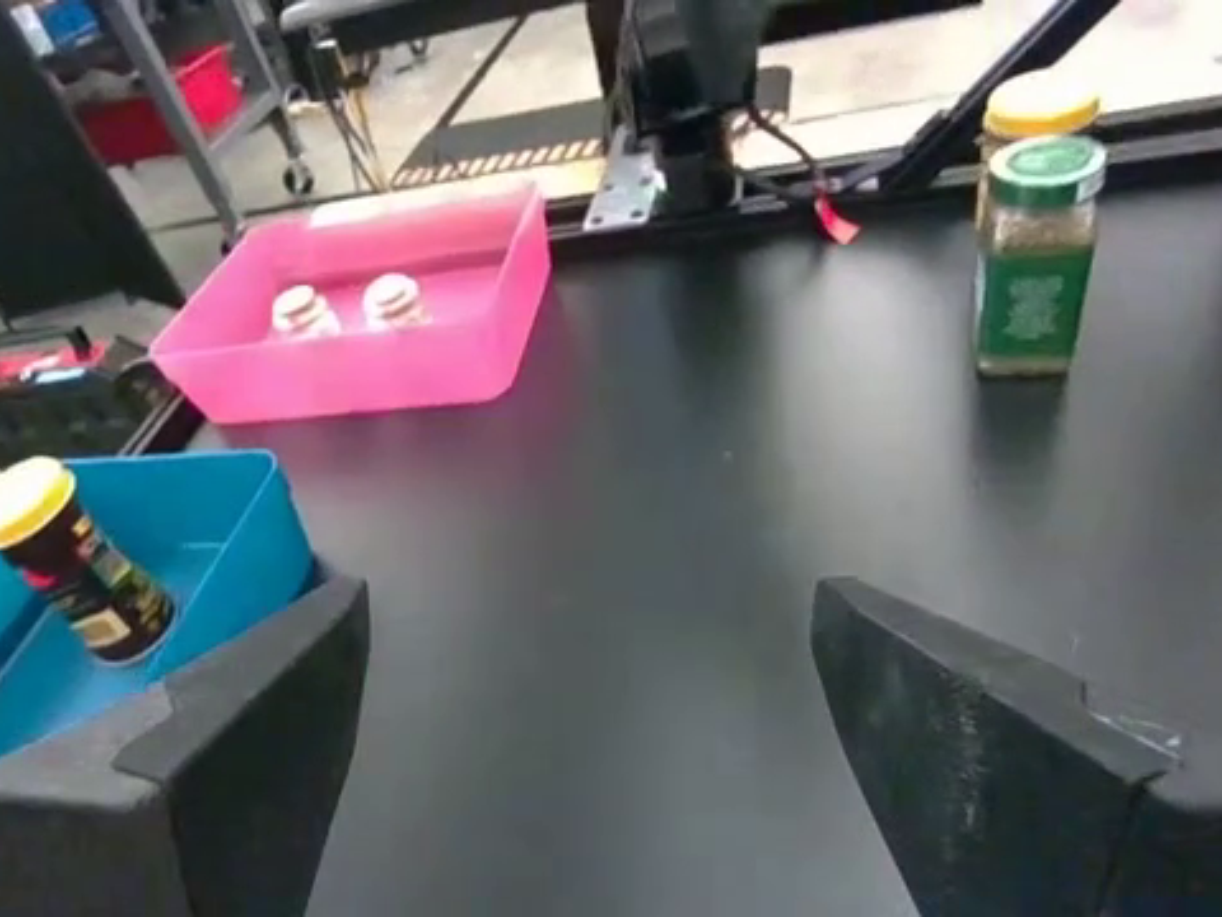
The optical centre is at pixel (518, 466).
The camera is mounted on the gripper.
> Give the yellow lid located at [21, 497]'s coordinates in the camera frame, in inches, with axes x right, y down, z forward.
[-9.2, 0.6, 15.1]
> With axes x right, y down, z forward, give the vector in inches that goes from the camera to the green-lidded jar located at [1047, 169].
[9.1, -5.1, 14.2]
